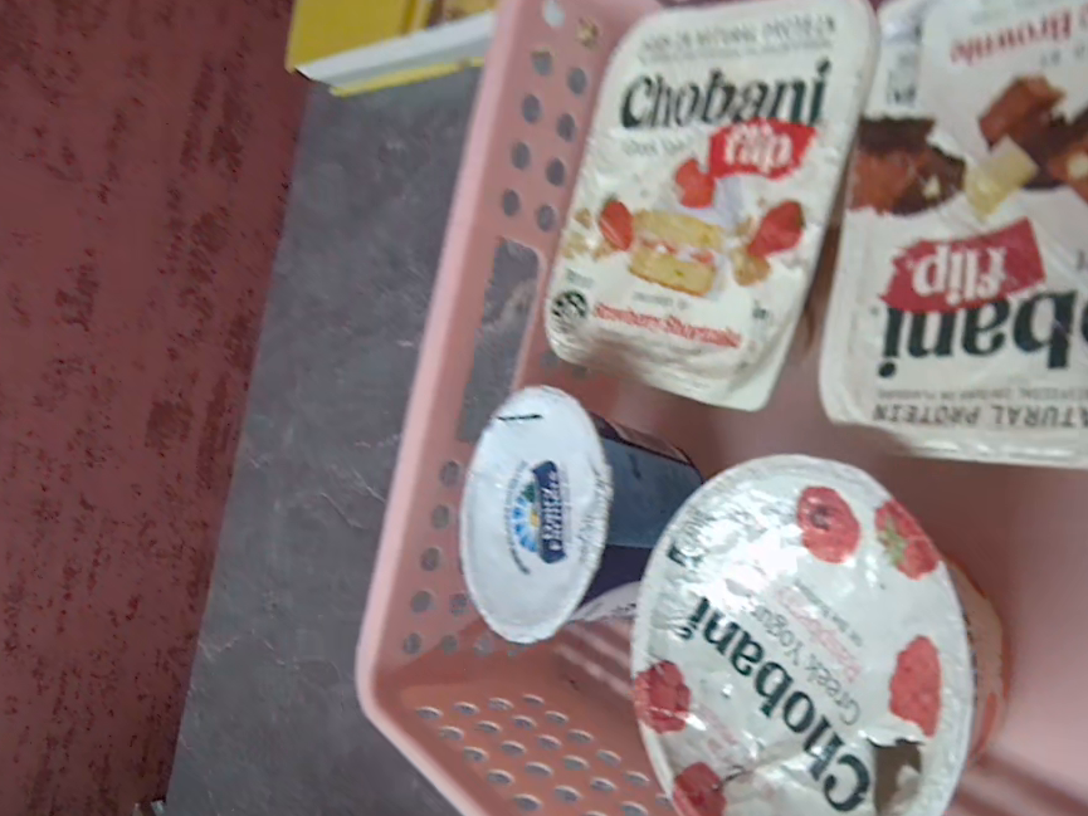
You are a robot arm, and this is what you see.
> Should someone behind the camera, looking the same way, grab the round raspberry Chobani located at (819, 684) with their left or right hand to avoid reaching across their body? Return JSON.
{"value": "right"}
> After a top-bottom mirror of this image, would the round raspberry Chobani sit in the left or right half? Return JSON.
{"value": "right"}
